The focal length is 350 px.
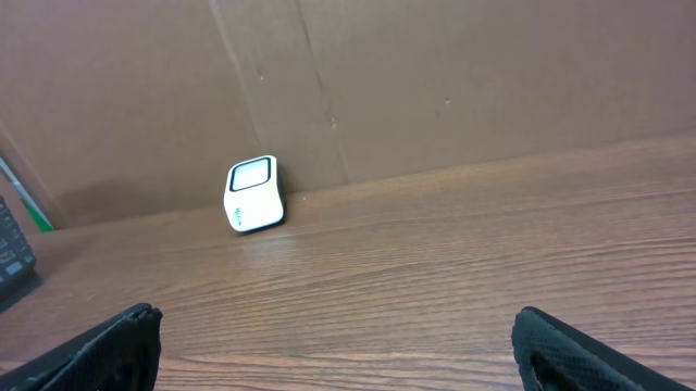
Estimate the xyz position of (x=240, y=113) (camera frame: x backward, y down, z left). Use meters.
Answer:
(-0.640, -0.147, 0.189)

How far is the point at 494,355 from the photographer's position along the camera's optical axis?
27.5 cm

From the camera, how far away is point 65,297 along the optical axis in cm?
54.5

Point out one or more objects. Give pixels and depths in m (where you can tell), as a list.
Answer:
- brown cardboard wall (457,76): 0.541 m
- dark window (250,173)

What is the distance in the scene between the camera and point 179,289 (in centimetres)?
48.2

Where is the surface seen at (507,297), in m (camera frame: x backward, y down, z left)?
(-0.323, 0.095, -0.150)

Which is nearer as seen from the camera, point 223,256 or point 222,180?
point 223,256

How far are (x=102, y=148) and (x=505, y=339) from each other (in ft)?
2.746

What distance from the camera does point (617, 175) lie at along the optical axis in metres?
0.457

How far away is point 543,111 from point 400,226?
0.962 feet

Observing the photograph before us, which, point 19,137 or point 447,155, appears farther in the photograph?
point 19,137

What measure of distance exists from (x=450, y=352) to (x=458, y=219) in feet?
0.673

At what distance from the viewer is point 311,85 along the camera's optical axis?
59.0 centimetres

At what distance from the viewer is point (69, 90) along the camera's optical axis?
0.703m

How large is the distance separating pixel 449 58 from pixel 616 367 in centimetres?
53.8

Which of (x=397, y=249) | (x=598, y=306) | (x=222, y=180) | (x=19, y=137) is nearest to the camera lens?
(x=598, y=306)

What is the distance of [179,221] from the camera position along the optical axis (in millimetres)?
711

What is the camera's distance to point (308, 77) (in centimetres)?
58.5
